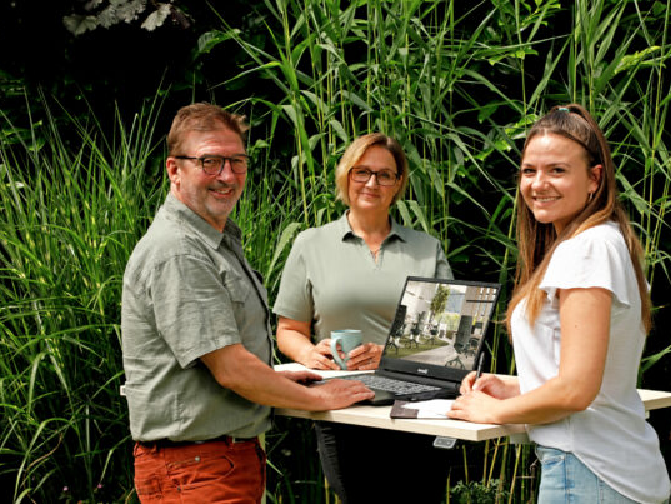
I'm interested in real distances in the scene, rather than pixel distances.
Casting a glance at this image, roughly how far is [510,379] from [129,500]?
1631 mm

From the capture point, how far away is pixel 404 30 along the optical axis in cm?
296

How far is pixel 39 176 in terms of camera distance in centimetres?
350

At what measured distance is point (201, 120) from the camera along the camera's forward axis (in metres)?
2.21

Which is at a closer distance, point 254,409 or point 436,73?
point 254,409

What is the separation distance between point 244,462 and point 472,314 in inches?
28.5

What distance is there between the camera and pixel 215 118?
2.23 metres

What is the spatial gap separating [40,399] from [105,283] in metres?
0.56

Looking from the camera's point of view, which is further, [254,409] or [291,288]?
[291,288]

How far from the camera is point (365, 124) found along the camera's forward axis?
3.75 metres

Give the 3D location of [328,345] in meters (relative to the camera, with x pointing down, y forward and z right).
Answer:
(0.30, 2.79, -0.02)

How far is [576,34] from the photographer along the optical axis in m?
2.84

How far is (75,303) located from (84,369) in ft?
0.82

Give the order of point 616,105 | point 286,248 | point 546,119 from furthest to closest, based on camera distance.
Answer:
point 286,248 → point 616,105 → point 546,119

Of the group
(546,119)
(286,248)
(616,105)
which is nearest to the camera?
(546,119)

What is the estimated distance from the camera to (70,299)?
326cm

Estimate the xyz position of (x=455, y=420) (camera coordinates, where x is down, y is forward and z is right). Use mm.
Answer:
(387, 1992, 275)

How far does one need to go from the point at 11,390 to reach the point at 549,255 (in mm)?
2259

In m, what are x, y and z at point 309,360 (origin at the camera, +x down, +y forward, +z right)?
(0.35, 2.81, -0.08)

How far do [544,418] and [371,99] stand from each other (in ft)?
5.97

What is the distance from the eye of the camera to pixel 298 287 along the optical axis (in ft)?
9.78

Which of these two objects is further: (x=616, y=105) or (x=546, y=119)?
(x=616, y=105)

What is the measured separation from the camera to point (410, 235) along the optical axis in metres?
3.02
